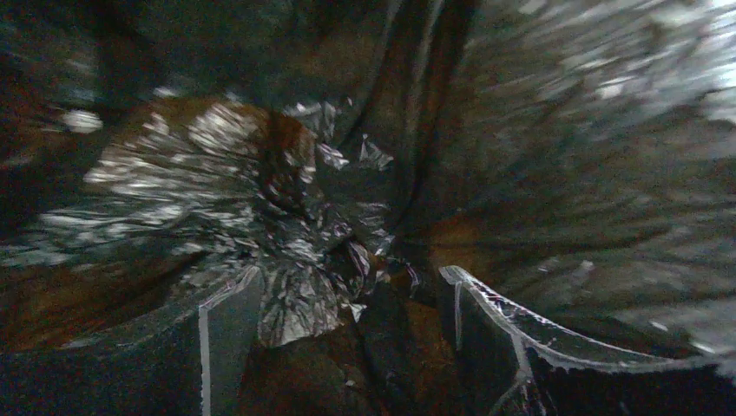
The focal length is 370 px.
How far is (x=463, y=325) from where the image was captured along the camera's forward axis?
4.86 inches

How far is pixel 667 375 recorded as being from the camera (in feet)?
0.132

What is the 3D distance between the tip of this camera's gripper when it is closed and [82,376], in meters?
0.097

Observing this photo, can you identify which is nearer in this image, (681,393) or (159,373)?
(681,393)

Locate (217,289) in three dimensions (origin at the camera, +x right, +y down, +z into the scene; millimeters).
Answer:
(-48, 24, 115)

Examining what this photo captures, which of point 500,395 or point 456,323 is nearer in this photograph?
point 500,395

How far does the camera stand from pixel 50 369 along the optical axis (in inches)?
2.14

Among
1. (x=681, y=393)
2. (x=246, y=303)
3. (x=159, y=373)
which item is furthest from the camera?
(x=246, y=303)

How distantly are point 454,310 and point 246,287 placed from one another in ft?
0.244

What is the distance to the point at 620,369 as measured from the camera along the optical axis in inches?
1.69

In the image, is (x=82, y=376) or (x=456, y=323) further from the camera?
(x=456, y=323)

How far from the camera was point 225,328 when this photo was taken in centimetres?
11.3

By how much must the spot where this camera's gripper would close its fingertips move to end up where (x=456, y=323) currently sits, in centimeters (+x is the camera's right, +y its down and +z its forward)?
(3.8, 1.5, -1.5)

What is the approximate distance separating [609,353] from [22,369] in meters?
0.095

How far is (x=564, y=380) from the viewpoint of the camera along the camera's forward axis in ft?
0.184

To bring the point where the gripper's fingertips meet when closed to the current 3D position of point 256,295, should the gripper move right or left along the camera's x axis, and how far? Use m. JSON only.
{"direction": "left", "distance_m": 0.036}

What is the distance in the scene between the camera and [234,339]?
0.120 meters

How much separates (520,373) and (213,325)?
0.081 m

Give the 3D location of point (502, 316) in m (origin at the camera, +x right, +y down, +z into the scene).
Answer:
(0.033, 0.027, 0.094)

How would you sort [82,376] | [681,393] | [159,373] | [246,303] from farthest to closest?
1. [246,303]
2. [159,373]
3. [82,376]
4. [681,393]

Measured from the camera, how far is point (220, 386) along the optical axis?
110mm

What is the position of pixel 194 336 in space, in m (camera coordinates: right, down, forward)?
(-0.046, 0.032, 0.095)

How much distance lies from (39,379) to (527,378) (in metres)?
0.079

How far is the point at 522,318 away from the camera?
0.305ft
